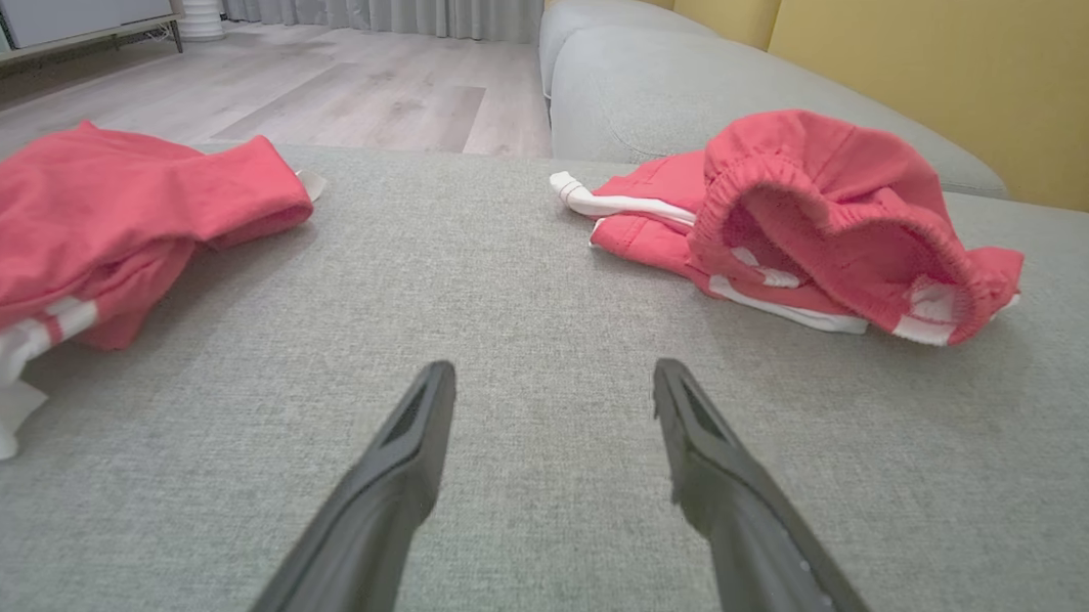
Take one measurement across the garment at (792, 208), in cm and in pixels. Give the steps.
Real size: about 8.3 cm
Edges: (764, 311), (818, 114)
Size in the image = sqrt((818 - 764)^2 + (311 - 114)^2) = 204 px
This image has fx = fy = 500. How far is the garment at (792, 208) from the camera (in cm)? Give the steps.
Depth = focal length * real size / size in the image = 500 * 8.3 / 204 = 20.3 cm
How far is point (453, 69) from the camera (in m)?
2.430
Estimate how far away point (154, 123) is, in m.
1.472
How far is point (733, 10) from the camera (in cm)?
166.4
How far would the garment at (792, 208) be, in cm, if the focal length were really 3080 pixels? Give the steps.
Depth = focal length * real size / size in the image = 3080 * 8.3 / 204 = 125.3 cm
